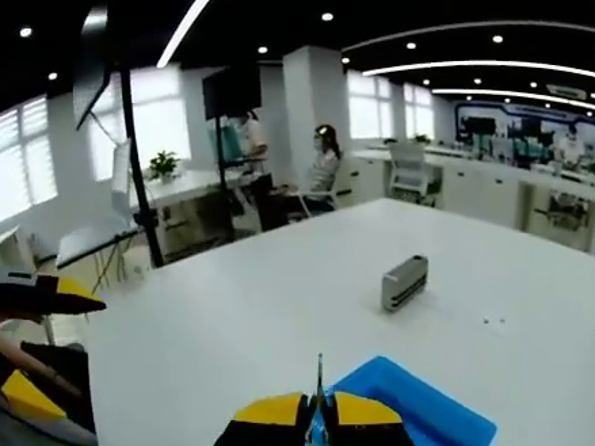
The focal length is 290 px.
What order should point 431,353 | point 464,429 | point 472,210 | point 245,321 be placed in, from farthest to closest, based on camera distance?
point 472,210 → point 245,321 → point 431,353 → point 464,429

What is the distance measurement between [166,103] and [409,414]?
4701 mm

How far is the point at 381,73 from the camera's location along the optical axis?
5482mm

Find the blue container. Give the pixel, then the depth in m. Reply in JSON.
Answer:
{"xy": [414, 412], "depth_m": 0.253}

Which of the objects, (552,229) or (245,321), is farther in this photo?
(552,229)

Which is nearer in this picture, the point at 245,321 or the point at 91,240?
the point at 245,321

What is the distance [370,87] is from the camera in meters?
5.51

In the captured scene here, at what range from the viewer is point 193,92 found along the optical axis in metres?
4.05

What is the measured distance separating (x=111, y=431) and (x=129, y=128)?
0.82m

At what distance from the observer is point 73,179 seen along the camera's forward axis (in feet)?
10.13

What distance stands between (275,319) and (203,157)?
14.449 feet

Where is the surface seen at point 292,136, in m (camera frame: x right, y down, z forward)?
(-0.098, -1.403, 4.486)

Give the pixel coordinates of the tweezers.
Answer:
(319, 380)

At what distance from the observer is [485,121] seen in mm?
4313

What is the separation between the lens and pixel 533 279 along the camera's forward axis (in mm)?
480

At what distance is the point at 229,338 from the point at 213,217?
2307 millimetres

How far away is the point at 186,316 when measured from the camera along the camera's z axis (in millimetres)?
498

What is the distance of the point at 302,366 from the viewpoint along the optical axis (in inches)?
14.19

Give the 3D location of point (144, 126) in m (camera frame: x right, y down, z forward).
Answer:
(-2.310, -1.507, 3.734)
